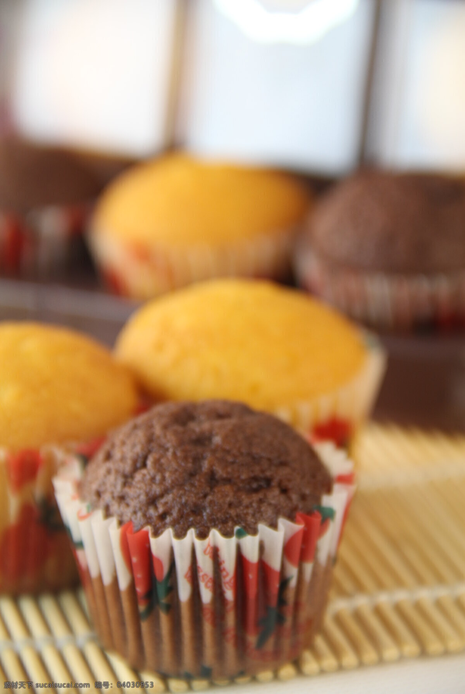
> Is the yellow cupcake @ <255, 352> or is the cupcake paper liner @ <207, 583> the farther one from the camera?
Probably the yellow cupcake.
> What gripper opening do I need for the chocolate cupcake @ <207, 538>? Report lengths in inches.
It measures about 2.6 inches.
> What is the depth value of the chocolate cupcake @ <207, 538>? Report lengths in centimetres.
About 25.0 centimetres.
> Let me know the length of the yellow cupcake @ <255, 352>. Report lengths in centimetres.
About 7.2 centimetres, I think.
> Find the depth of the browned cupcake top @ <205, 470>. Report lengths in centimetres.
Estimated at 26.0 centimetres.
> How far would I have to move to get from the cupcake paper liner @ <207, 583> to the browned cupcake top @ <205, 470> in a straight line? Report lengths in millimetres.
Straight line: 24 millimetres.
